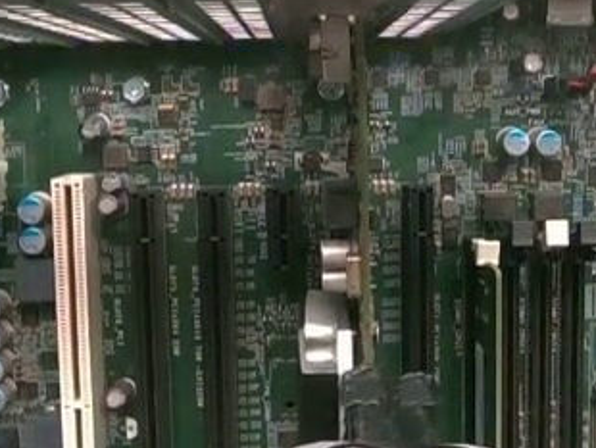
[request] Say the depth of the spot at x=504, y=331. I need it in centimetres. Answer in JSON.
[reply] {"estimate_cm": 23.5}
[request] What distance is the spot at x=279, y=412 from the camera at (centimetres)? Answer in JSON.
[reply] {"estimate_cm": 24.4}
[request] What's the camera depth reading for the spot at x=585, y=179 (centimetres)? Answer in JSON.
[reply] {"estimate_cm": 23.1}
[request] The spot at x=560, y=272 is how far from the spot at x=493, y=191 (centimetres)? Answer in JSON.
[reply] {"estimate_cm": 3.3}
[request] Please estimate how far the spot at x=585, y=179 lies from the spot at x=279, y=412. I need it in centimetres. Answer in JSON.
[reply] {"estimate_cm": 12.0}
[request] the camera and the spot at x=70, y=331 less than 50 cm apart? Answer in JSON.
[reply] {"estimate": true}
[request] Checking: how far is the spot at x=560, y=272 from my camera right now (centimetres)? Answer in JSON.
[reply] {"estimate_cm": 23.2}
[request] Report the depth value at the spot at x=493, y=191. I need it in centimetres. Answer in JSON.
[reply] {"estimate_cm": 23.2}
